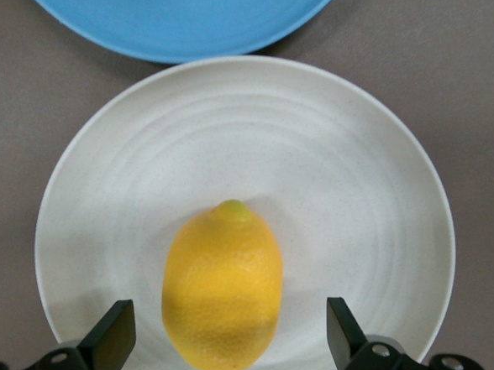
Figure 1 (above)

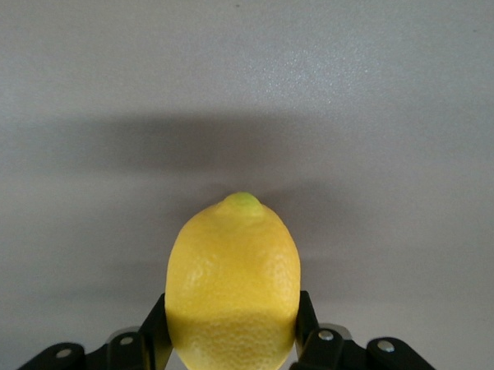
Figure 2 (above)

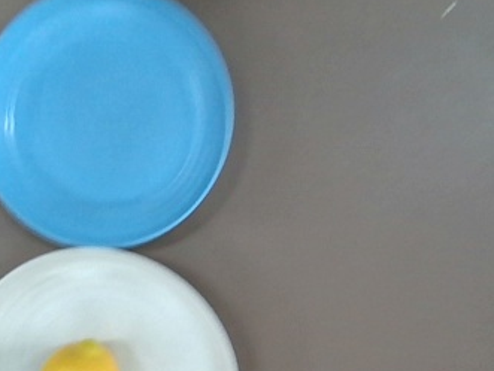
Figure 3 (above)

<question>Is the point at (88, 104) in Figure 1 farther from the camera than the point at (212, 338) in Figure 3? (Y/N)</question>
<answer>N</answer>
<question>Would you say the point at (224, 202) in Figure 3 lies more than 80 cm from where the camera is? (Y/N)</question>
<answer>N</answer>
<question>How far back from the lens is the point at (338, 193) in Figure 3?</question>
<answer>45 cm</answer>
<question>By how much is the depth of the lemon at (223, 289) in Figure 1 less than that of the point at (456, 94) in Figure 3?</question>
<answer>30 cm</answer>
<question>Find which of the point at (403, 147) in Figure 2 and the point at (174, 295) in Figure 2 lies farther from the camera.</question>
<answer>the point at (403, 147) in Figure 2</answer>
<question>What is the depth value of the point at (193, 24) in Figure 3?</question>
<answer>43 cm</answer>
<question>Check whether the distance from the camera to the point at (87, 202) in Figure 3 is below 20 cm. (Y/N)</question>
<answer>N</answer>
